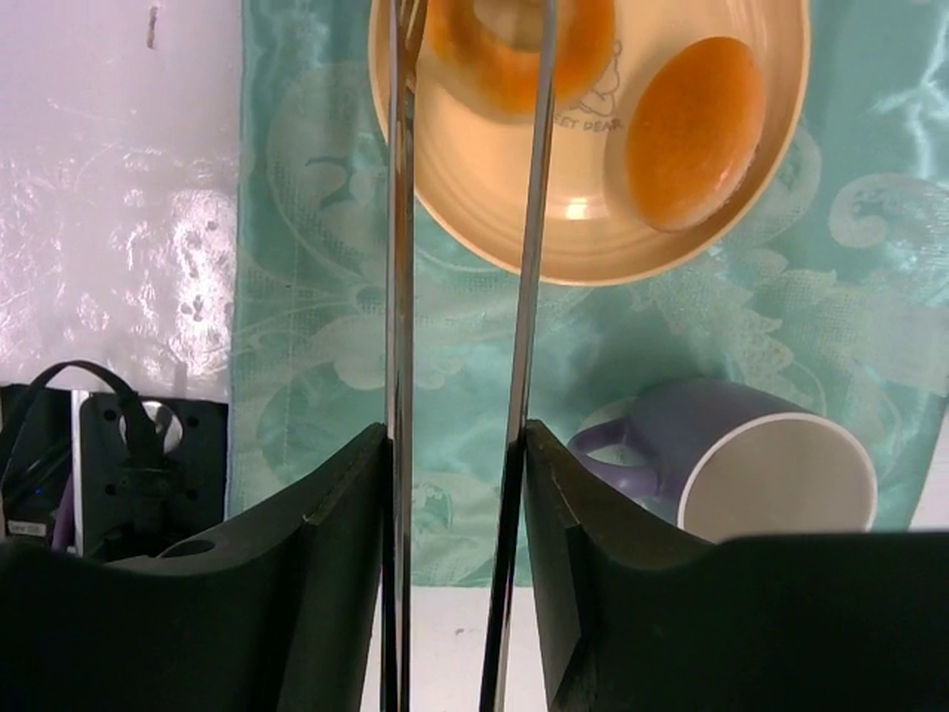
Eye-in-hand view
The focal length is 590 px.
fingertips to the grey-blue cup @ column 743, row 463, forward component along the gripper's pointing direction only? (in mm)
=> Approx. 67 millimeters.
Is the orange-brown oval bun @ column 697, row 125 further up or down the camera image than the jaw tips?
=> Up.
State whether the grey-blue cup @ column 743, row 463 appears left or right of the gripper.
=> Right.
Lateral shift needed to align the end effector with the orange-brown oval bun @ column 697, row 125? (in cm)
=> Right: 9.9 centimeters.
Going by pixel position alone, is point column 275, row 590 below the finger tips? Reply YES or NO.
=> YES.
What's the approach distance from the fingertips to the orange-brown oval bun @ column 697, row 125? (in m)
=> Approx. 0.153 meters.
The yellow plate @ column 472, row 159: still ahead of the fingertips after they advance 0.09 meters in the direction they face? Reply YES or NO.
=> YES.
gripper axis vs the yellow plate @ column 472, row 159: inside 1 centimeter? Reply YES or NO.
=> NO.
